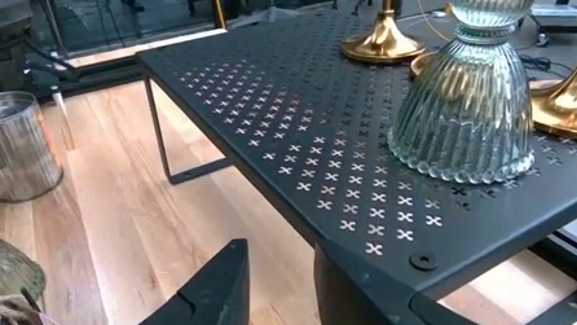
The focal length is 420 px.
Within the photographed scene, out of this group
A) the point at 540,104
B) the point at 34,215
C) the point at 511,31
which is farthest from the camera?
the point at 34,215

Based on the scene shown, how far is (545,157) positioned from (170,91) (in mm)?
236

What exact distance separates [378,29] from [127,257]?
27.9 centimetres

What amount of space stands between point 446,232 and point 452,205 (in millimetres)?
18

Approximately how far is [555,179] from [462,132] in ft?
0.164

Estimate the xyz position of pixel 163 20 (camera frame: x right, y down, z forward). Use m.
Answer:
(-1.054, -1.196, 3.496)

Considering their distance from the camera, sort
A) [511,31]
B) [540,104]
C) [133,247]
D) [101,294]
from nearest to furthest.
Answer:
[511,31] → [540,104] → [101,294] → [133,247]

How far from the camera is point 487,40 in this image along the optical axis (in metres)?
0.187

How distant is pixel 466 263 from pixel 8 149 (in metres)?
0.405

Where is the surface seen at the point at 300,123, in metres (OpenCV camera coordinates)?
(0.007, -0.023, 0.252)

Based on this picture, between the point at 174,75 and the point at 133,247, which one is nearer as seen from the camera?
the point at 174,75

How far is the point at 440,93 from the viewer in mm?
195

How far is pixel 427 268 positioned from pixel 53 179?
413mm

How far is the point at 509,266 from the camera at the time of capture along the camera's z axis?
34.1cm

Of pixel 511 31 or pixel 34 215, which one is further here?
pixel 34 215

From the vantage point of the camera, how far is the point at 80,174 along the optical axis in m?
0.452

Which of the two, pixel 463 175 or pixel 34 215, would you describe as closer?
pixel 463 175

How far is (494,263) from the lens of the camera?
167mm

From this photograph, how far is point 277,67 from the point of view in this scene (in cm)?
32.8

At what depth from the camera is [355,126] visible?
0.811 feet

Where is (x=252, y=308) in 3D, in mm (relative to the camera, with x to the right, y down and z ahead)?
(-26, 108, 303)

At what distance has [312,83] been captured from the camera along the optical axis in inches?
11.88

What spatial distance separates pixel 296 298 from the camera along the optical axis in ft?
1.020
